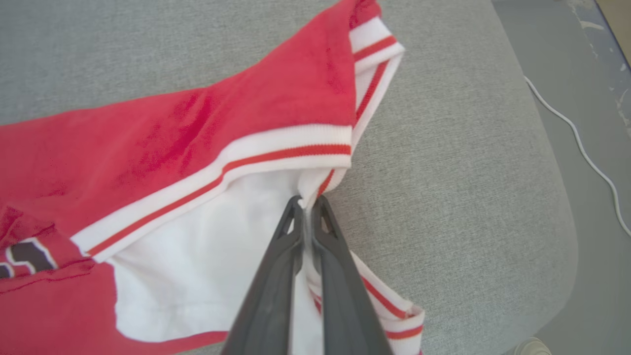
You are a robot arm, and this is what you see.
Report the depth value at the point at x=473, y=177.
Estimated at 17.3 cm.
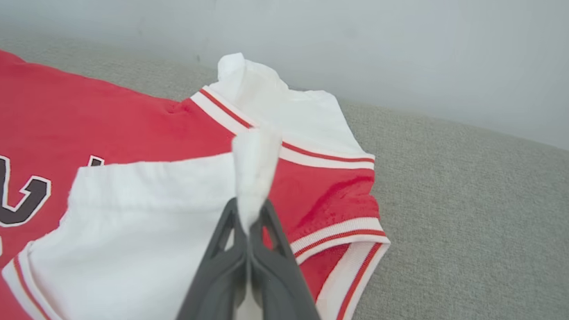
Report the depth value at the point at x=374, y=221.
Estimated at 21.2 cm.
